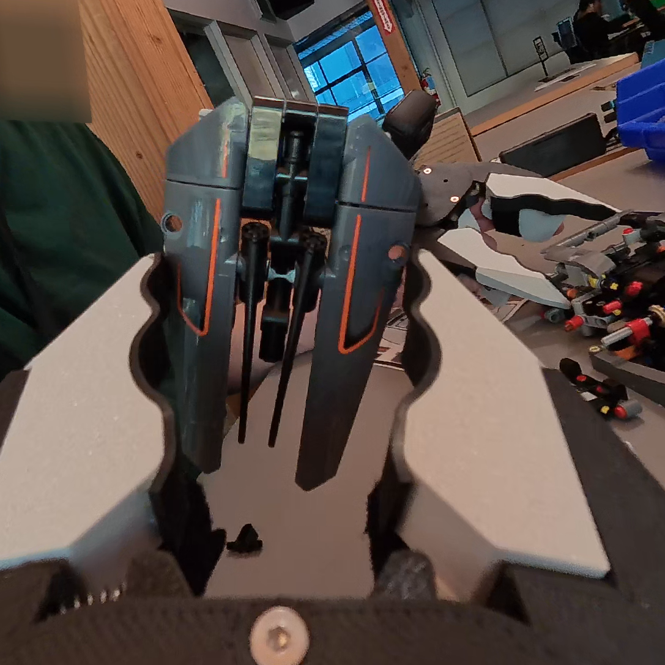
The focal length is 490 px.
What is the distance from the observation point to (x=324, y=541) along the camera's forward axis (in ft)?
0.878

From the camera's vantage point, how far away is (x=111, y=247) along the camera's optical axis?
35.7cm

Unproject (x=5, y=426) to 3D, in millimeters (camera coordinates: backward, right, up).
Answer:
(-74, -52, -15)

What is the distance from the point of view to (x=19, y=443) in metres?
0.072

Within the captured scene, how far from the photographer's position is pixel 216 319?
0.132 m

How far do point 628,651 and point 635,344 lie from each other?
26.4 centimetres

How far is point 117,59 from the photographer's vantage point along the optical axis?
0.686m

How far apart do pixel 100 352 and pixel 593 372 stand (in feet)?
0.946

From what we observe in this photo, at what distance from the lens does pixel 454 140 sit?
0.762m

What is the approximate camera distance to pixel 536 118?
4.834 ft

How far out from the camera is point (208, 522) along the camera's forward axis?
322 millimetres

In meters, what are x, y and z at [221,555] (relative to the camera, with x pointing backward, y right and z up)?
(-0.290, -0.066, -0.128)

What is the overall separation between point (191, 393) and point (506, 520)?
9.5 cm

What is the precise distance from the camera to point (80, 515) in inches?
2.50

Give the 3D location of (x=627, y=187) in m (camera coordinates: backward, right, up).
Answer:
(-0.569, 0.321, 0.163)
